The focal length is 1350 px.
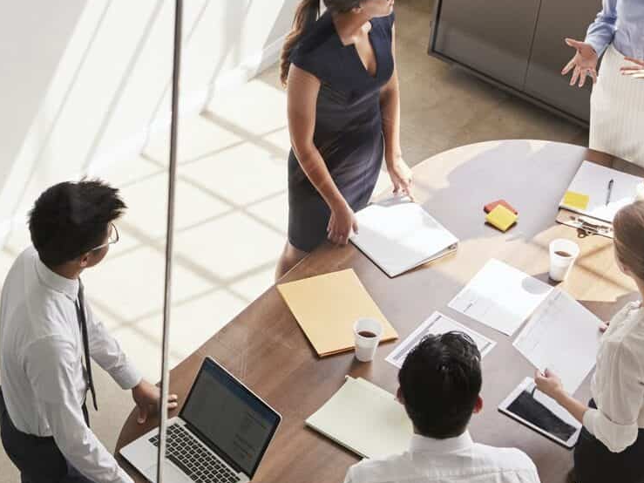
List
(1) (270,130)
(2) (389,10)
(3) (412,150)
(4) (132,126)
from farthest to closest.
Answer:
(3) (412,150)
(2) (389,10)
(1) (270,130)
(4) (132,126)

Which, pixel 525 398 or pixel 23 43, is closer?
pixel 23 43

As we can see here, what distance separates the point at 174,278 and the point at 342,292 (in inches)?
42.7

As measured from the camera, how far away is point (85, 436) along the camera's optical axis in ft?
7.38

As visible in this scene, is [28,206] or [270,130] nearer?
[28,206]

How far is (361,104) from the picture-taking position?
310 cm

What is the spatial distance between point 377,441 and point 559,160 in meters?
1.22

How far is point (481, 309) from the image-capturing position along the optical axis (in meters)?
3.43

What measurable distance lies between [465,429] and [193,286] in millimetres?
573

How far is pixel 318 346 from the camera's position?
3.21 metres

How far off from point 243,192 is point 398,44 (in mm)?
887

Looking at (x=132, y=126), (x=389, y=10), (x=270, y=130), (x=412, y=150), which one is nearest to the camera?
(x=132, y=126)

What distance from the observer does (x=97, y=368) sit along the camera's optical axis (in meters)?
2.20

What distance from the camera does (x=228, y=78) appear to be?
2340 mm

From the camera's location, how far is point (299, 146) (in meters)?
2.74

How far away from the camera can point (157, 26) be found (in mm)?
1966

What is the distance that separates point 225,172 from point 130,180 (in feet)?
1.29

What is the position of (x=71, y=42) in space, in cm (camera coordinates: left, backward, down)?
(41, -218, -32)

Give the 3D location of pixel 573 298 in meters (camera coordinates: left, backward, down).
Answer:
(-0.65, -3.52, 0.15)

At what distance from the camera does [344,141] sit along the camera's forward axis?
10.1 ft

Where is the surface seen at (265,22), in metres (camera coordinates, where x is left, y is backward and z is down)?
(0.10, -2.37, -0.38)

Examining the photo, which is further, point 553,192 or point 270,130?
point 553,192

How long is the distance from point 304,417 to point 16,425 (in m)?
0.93
